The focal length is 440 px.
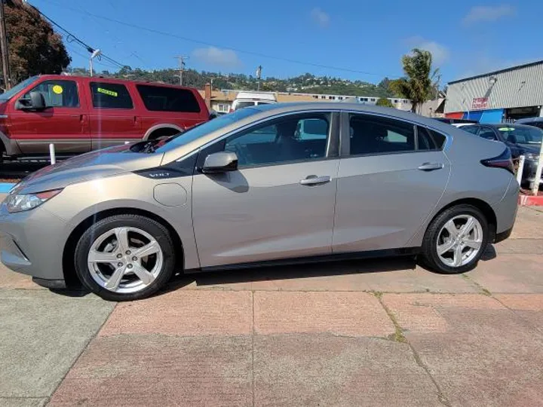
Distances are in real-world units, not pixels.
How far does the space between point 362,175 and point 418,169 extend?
58 centimetres

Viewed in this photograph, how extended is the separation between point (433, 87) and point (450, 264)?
39.9m

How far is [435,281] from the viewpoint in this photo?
426 cm

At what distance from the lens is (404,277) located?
14.2 feet

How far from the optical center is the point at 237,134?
370cm

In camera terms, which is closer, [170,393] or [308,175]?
[170,393]

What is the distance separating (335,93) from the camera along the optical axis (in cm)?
7275

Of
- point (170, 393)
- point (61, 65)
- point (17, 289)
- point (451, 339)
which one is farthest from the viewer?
point (61, 65)

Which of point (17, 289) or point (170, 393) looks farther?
point (17, 289)

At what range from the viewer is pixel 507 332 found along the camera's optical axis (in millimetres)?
3340

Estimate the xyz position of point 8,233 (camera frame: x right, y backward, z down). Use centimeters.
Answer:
(-206, -344, 23)

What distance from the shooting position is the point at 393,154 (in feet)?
13.1

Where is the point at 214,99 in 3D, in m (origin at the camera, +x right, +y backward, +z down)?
(-7.99, -61.53, -14.55)

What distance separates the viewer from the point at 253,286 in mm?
3982

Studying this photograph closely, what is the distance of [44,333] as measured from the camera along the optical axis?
3088mm

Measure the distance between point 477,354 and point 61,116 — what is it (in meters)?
7.80

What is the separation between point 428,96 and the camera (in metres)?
38.9

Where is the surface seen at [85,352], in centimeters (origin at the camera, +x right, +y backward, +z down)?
(-122, -289, 98)

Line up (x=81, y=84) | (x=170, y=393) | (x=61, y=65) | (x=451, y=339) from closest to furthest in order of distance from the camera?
(x=170, y=393), (x=451, y=339), (x=81, y=84), (x=61, y=65)

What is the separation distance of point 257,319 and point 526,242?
13.6 ft

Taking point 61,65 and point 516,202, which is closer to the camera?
point 516,202

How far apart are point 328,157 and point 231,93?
64870 mm

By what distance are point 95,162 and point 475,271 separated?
3.88 meters
